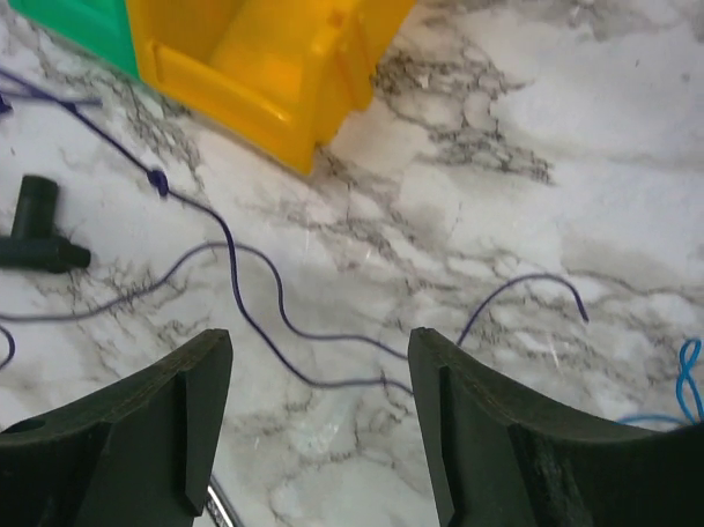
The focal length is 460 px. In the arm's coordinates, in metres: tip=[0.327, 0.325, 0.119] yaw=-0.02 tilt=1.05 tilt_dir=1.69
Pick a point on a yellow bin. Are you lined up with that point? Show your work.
Yellow bin: at (276, 69)
Going straight down, the gripper lands at: (368, 345)
Gap right in the image ~ -0.051 m
Gap up in the image ~ 0.166 m
Image right, in the arm's axes = (cos(yaw), sin(yaw)) = (cos(-0.02), sin(-0.02)) = (1.000, -0.020)
Image up, in the arm's axes = (-sin(yaw), cos(yaw)) = (0.020, 1.000)
Move = gap right * image right + gap up * image up = -0.051 * (1.000, -0.020) + 0.166 * (0.020, 1.000) = (-0.048, 0.167) m
Target = tip + move = (0.327, 0.325) + (-0.048, 0.167) = (0.279, 0.492) m
Length of the move = sqrt((-0.048)**2 + 0.167**2) = 0.174 m
Lined up (within 0.02 m)? 0.174 >= 0.02, so no
